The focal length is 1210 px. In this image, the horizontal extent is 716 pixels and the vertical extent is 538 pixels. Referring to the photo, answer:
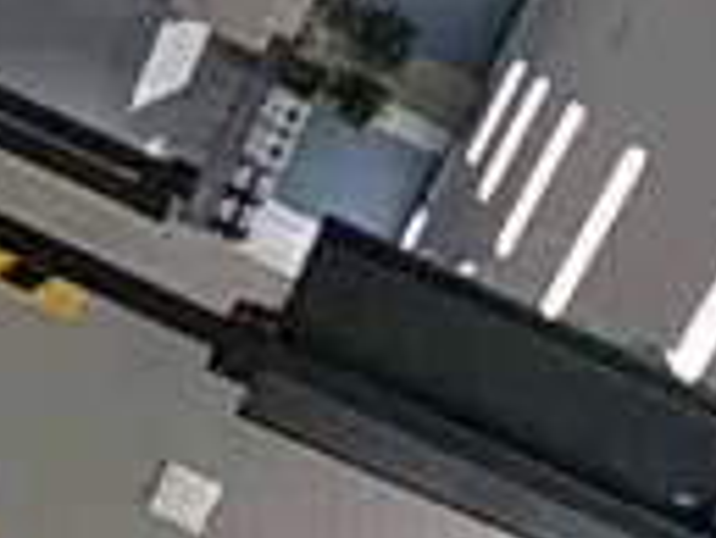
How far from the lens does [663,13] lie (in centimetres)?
729.7

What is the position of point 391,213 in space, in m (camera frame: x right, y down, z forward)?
(0.334, -0.546, 12.367)

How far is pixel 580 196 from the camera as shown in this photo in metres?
7.06

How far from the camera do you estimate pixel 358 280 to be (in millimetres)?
1743

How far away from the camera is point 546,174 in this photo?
8201 mm

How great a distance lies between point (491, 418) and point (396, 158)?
34.808ft

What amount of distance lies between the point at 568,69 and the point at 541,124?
52.9cm

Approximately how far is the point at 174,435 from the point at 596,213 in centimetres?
439.9

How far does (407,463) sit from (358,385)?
0.537 ft

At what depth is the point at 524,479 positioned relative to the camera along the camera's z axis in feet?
5.52

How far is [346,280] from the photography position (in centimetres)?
174.0

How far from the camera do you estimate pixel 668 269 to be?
508.8 centimetres

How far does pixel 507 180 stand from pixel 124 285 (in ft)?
25.49

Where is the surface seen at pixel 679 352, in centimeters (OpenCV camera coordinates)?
(119.4, 31.6, 447.9)

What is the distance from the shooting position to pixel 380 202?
12.36 meters

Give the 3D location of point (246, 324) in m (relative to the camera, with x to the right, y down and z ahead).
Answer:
(-0.155, 0.080, 1.672)

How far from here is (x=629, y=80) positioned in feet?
23.98
